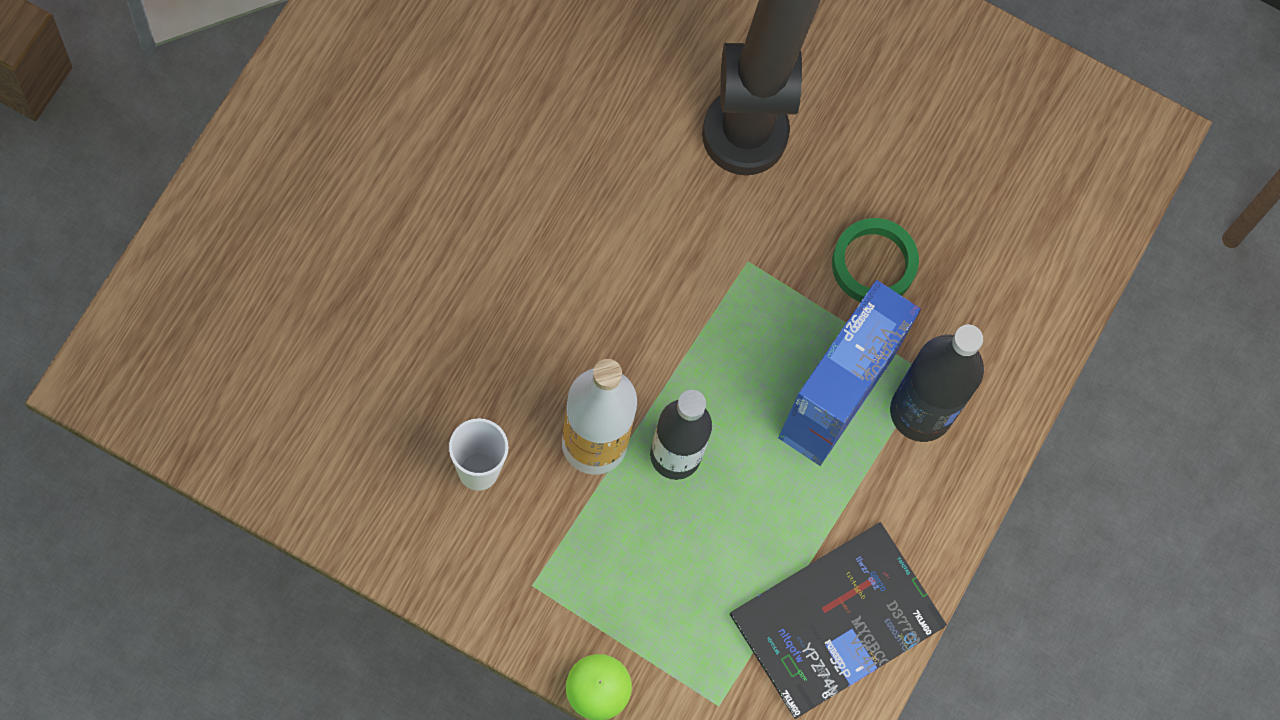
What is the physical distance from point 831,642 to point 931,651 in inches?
4.66

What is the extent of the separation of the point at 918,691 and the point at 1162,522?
0.44m

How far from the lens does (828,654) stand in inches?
117.21

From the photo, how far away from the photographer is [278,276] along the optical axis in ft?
10.09

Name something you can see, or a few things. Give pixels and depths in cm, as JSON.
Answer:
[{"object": "book", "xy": [837, 620], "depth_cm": 298.9}]

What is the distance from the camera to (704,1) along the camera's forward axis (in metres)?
3.21

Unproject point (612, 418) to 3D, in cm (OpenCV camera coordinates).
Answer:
(-3.0, 6.3, 283.6)

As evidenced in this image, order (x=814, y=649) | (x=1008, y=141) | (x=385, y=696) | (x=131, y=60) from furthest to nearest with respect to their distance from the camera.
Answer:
1. (x=131, y=60)
2. (x=385, y=696)
3. (x=1008, y=141)
4. (x=814, y=649)

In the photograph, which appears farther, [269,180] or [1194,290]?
[1194,290]

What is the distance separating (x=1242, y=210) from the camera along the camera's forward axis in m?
3.92

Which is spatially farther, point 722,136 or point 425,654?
point 425,654

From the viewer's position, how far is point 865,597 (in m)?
3.00

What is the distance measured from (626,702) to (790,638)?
205mm

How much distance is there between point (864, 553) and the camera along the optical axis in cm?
301.2

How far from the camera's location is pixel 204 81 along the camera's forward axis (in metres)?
3.88

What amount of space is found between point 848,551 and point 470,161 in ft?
2.12

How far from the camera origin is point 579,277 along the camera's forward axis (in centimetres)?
309.9

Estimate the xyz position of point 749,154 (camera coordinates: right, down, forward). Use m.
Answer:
(0.130, -0.244, 3.117)
